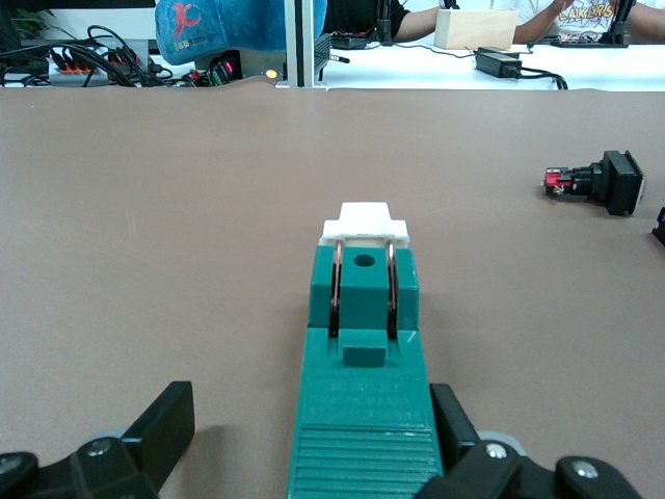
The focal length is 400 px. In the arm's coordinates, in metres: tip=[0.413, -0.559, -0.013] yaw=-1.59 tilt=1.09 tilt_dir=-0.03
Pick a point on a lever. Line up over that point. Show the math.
Lever: at (364, 226)
Going straight down, the gripper lands at: (310, 406)
Offset right in the picture ≈ 0.023 m
Offset up in the picture ≈ 0.055 m
Picture right, in the arm's axes = (cos(yaw), sin(yaw)) = (cos(-1.59), sin(-1.59)) = (-0.019, -1.000)
Picture up, in the arm's axes = (-sin(yaw), cos(yaw)) = (1.000, -0.019)
Move = offset right × picture right + offset up × picture up = 0.023 × (-0.019, -1.000) + 0.055 × (1.000, -0.019) = (0.055, -0.024) m
Goal = tip + move = (0.413, -0.559) + (0.055, -0.024) = (0.468, -0.583) m
Distance to move = √(0.055² + (-0.024)²) = 0.060 m
Lined up to begin with (within 0.02 m)? 0.060 ≥ 0.02, so no
